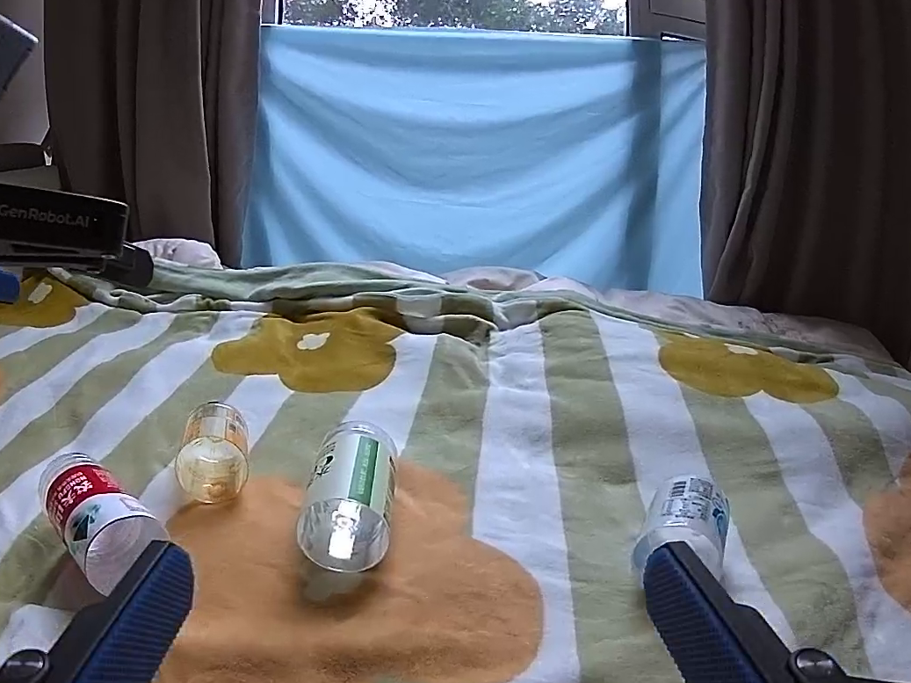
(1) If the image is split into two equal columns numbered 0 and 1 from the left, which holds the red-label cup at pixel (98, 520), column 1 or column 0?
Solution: column 0
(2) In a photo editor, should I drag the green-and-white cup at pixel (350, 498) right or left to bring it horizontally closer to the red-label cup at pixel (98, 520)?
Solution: left
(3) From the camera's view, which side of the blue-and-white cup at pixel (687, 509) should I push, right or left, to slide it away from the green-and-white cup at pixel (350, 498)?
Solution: left
